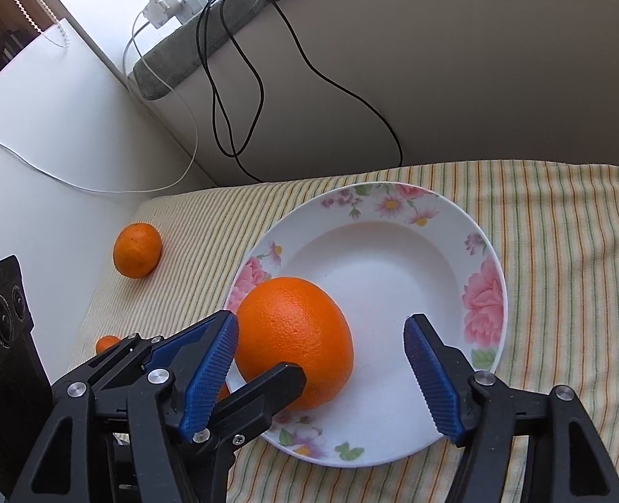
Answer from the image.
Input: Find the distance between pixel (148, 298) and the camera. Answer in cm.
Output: approx. 32 cm
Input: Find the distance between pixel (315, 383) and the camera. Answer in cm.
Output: approx. 14 cm
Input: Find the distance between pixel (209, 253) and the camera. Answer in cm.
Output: approx. 30 cm
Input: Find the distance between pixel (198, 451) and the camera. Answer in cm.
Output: approx. 8 cm
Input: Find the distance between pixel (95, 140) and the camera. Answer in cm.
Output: approx. 40 cm
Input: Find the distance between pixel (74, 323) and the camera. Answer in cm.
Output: approx. 39 cm
